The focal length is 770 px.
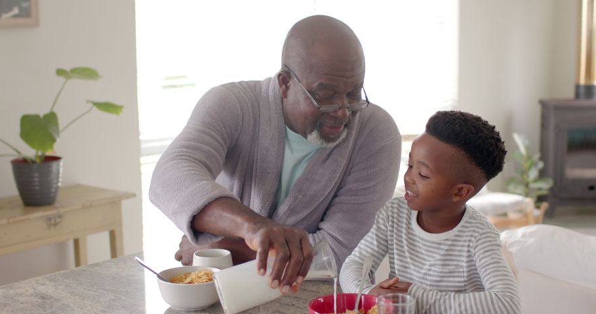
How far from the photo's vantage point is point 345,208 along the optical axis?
1894mm

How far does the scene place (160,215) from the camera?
397 cm

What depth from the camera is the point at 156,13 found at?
3.77 meters

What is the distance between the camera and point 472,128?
152 cm

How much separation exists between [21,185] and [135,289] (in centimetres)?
153

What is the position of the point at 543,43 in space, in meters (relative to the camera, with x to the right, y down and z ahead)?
(2.10, -0.97, 6.62)

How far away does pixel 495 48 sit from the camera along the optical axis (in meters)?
6.05

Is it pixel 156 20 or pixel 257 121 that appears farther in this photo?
pixel 156 20

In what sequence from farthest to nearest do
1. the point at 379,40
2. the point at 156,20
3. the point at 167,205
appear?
1. the point at 379,40
2. the point at 156,20
3. the point at 167,205

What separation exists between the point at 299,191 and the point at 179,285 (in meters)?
0.56

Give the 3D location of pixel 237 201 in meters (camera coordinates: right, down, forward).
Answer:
(-0.12, 0.09, 1.48)

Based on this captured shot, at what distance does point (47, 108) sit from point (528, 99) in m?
4.39

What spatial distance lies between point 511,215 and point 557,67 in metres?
2.27

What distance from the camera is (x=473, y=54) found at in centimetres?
583

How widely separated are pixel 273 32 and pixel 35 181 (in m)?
1.82

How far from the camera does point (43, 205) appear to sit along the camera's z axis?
2958 mm

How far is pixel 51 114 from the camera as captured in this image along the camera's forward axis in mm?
2910

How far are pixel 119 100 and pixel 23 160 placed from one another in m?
0.72

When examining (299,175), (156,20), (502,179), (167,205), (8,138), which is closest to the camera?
(167,205)

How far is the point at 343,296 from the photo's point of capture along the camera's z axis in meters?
1.34

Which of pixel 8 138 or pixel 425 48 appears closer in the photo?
pixel 8 138

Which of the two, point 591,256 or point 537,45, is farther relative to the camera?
point 537,45

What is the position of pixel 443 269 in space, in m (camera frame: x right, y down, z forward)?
(0.29, 0.22, 1.51)
